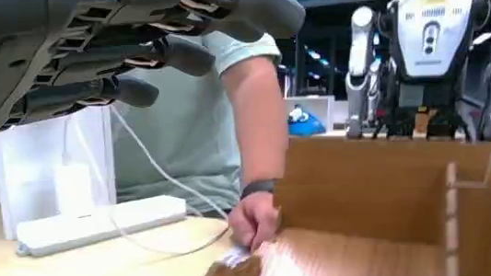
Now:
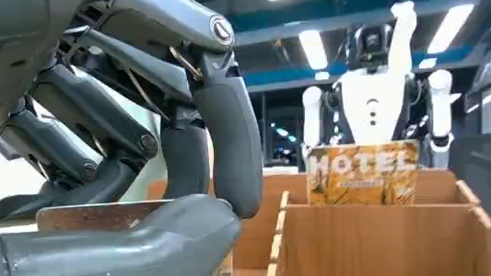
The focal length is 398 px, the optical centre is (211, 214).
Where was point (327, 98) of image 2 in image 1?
[379, 21]
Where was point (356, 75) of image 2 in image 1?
out of view
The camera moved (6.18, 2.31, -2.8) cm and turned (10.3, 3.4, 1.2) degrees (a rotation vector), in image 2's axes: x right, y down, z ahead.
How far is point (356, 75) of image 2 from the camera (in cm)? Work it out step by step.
Match in image 1: out of view, so can't triangulate
Estimated depth: about 198.7 cm
